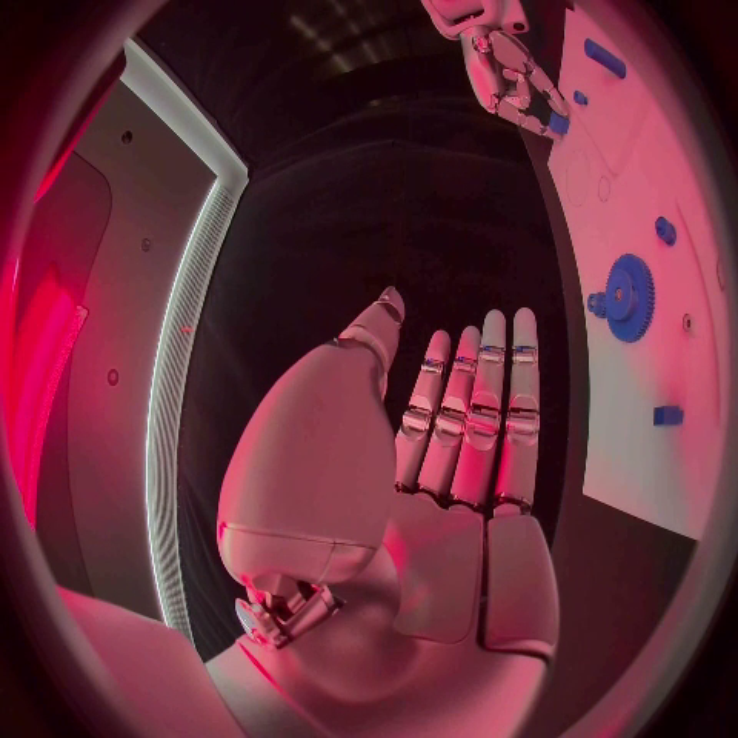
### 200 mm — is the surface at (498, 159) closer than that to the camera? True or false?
false

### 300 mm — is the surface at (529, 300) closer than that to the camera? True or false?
false

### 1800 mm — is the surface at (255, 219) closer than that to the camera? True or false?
true

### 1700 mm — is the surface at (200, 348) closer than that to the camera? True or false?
true

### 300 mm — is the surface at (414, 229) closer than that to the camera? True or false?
false

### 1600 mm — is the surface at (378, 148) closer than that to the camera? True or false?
true

